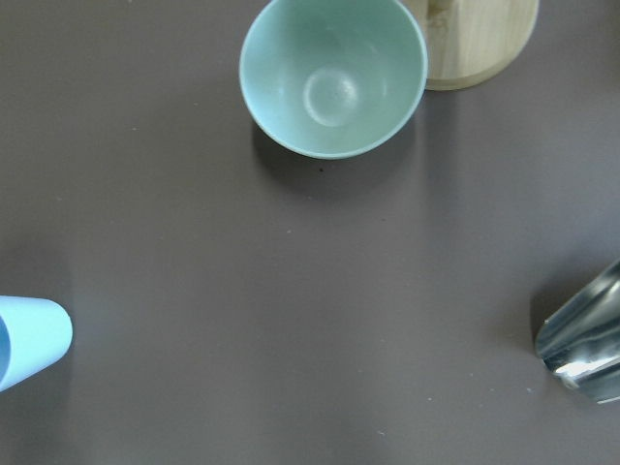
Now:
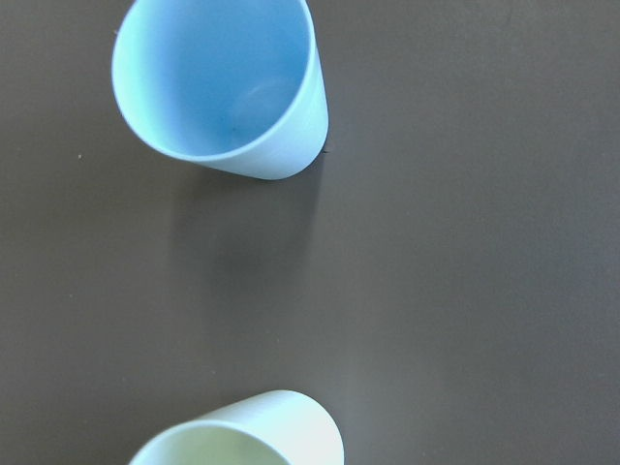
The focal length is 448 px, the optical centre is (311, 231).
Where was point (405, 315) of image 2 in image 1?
[123, 444]
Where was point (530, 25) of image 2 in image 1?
[178, 279]
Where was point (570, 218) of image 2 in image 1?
[200, 386]
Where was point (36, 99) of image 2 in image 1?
out of view
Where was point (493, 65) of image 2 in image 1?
[161, 301]
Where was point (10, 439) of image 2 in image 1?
out of view
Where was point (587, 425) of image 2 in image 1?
out of view
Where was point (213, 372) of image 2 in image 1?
out of view
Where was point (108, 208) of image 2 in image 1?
out of view
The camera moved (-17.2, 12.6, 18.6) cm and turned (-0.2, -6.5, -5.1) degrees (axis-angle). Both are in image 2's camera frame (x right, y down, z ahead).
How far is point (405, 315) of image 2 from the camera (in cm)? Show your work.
Match in image 1: (123, 444)
Lens distortion: small
With the camera's turn undone = (123, 444) rotated by (0.2, 6.5, 5.1) degrees = (163, 419)
Shift in x = 163 - 405 = -242 px
Pixels from centre = 163 - 311 = -148 px
Depth = (focal length · move right - pixels from centre · move ahead) / shift = (448 · (-17.2) - (-148) · 18.6) / (-242) = (-7705.6 - (-2752.8)) / (-242) = -4952.8 / (-242) = 20.5 cm
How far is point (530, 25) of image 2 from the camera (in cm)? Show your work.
Match in image 1: (178, 279)
Lens distortion: small
With the camera's turn undone = (178, 279) rotated by (0.2, 6.5, 5.1) degrees = (228, 267)
Shift in x = 228 - 530 = -302 px
Pixels from centre = 228 - 311 = -83 px
Depth = (focal length · move right - pixels from centre · move ahead) / shift = (448 · (-17.2) - (-83) · 18.6) / (-302) = (-7705.6 - (-1543.8)) / (-302) = -6161.8 / (-302) = 20.4 cm
